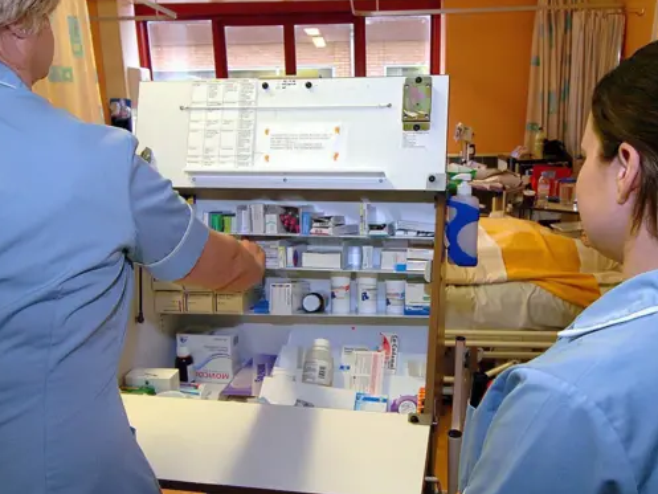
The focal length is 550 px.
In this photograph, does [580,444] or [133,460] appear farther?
[133,460]

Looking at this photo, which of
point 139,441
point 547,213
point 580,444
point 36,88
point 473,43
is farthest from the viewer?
point 473,43

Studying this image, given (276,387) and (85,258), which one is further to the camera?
(276,387)

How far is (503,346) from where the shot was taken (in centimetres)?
222

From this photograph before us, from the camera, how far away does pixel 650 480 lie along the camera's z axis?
500 mm

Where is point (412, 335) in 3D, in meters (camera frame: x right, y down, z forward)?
(0.25, 0.26, 1.62)

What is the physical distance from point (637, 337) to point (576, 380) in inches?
2.9

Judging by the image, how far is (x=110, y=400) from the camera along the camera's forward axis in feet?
2.76

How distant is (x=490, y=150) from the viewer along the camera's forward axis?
4.88 m

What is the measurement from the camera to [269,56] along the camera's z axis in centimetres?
555

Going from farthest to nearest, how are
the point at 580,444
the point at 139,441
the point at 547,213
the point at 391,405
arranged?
the point at 547,213 → the point at 391,405 → the point at 139,441 → the point at 580,444

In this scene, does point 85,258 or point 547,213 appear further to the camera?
point 547,213

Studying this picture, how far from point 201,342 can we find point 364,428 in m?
0.65

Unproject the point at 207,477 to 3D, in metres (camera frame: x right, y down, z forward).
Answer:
(-0.24, 0.46, 1.11)

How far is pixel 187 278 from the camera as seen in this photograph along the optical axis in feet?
3.23

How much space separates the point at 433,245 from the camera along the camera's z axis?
55.5 inches

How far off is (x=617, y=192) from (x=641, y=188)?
0.10 feet

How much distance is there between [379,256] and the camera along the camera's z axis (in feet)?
5.08

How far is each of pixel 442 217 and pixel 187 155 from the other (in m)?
0.67

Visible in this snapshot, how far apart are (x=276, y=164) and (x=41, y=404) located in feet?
2.57

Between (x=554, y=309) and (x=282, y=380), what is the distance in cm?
127

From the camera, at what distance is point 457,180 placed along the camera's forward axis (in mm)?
1382

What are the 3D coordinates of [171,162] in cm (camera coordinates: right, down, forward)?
(-41, -22, 145)
